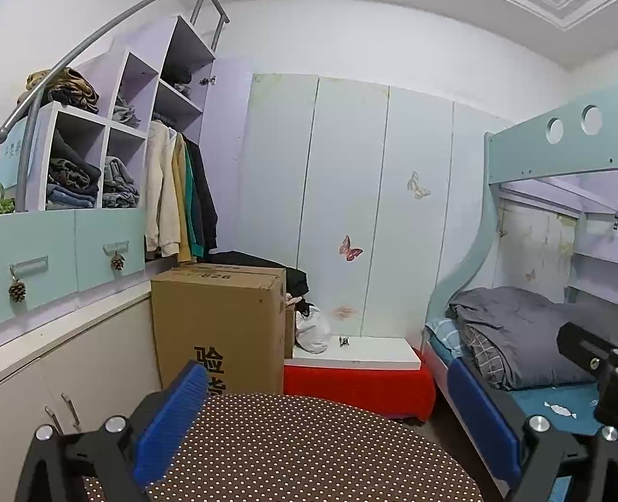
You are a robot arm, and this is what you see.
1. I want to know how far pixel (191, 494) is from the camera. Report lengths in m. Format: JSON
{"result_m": 0.26}
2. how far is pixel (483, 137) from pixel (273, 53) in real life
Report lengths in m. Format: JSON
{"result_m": 1.34}
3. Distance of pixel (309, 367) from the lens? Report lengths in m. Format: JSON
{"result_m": 1.32}
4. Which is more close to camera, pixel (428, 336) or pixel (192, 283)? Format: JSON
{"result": "pixel (192, 283)"}
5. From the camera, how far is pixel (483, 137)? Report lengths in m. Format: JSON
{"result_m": 1.45}
